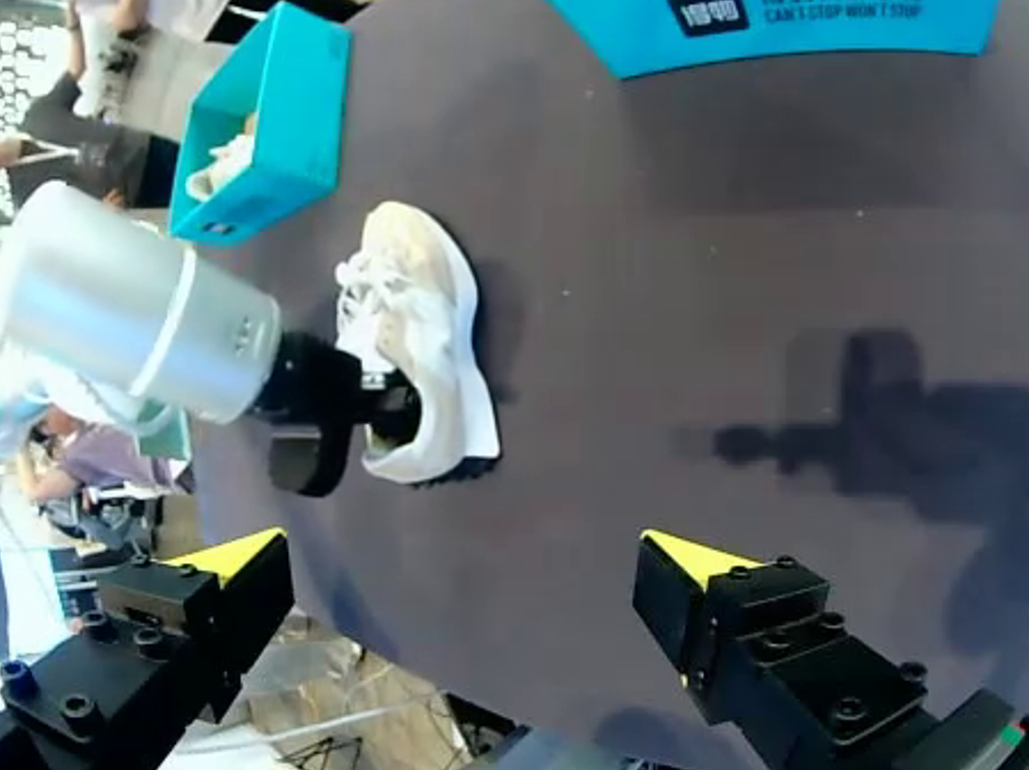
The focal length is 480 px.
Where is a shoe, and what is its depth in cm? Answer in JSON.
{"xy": [411, 292], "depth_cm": 41.9}
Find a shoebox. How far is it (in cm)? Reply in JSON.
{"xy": [278, 88], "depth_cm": 54.0}
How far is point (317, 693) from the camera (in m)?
2.118
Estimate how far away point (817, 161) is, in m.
0.269
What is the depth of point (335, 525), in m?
0.620
